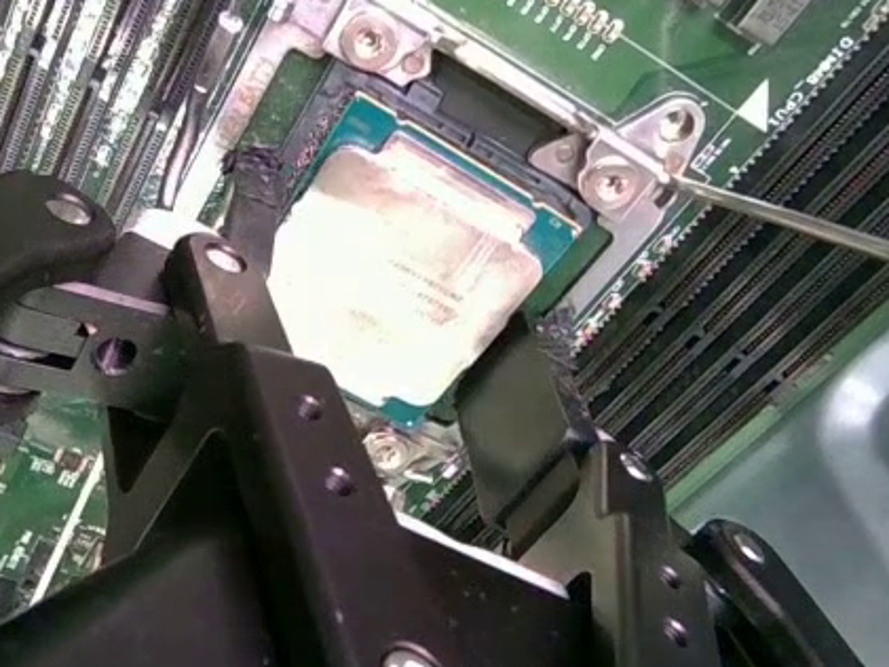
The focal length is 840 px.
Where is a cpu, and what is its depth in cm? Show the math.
Position in the image: (402, 260)
Edges: (297, 198), (501, 326)
Size in pixels = sqrt((501 - 297)^2 + (326 - 198)^2) = 241 px
Physical size: about 4.3 cm
Depth = focal length * physical size / size in pixels = 840 * 4.3 / 241 = 15.0 cm
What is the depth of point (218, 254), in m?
0.112
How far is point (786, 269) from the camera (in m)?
0.151
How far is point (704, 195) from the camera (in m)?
0.136
